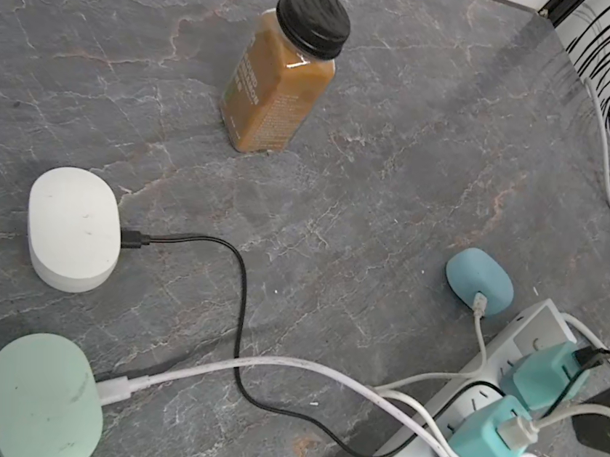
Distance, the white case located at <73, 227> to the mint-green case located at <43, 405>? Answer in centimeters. Approximately 8 centimeters
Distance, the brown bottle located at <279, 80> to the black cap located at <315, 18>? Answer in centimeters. Approximately 4 centimeters
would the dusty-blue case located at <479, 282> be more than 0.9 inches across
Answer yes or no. Yes
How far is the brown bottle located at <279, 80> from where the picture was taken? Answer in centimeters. Approximately 29 centimeters
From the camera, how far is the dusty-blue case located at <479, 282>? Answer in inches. Approximately 16 inches
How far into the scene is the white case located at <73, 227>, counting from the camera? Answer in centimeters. Approximately 24 centimeters
